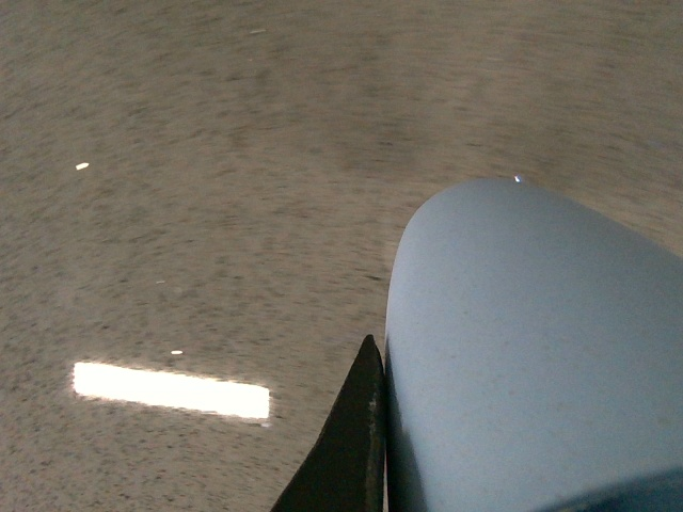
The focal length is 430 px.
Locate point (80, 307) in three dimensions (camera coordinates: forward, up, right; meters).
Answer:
(0.213, -0.023, -0.131)

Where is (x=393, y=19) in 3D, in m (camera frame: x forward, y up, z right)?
(0.191, 0.110, 0.024)

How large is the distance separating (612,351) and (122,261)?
209 mm

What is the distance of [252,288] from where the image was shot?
20.6 cm

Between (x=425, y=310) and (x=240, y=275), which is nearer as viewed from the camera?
(x=425, y=310)

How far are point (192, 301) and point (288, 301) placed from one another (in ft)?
0.156

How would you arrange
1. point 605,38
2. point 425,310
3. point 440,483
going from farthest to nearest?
point 605,38
point 425,310
point 440,483

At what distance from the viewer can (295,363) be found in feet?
0.681

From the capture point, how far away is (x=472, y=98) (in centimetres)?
19.2

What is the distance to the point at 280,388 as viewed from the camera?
210 mm

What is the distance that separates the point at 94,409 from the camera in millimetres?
218

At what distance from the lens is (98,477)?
0.220 m

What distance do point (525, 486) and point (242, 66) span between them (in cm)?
19.9

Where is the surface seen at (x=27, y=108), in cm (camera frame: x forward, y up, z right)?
(20.6, 7.5, -15.3)

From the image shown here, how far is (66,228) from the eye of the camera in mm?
210

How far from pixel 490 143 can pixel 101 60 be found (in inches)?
7.38

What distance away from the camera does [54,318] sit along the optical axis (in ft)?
0.702

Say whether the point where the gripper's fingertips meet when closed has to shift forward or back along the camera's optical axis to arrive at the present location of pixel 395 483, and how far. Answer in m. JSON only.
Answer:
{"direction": "back", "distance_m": 0.028}

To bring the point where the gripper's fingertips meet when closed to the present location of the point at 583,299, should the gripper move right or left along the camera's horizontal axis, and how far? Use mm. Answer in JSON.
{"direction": "right", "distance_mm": 32}

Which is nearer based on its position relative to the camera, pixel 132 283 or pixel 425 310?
pixel 425 310

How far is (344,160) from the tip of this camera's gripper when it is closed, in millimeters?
119

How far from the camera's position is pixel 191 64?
7.83 inches

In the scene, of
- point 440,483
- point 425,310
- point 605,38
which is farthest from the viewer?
point 605,38

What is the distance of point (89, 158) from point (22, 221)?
0.047m

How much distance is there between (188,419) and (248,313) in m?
0.064

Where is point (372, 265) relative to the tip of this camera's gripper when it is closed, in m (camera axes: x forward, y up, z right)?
(0.099, 0.020, 0.006)
